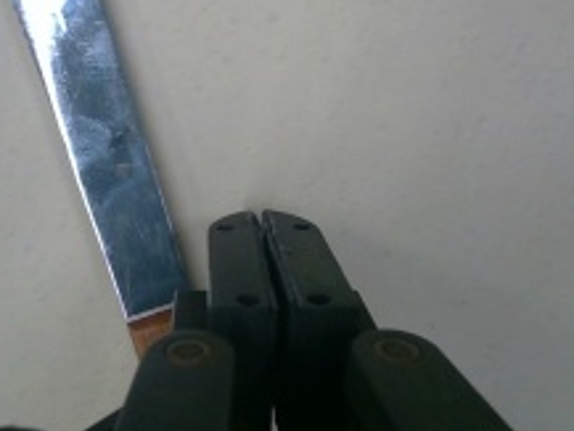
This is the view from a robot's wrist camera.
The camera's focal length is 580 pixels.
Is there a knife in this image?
yes
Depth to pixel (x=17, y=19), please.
Estimated at 11.2 centimetres.
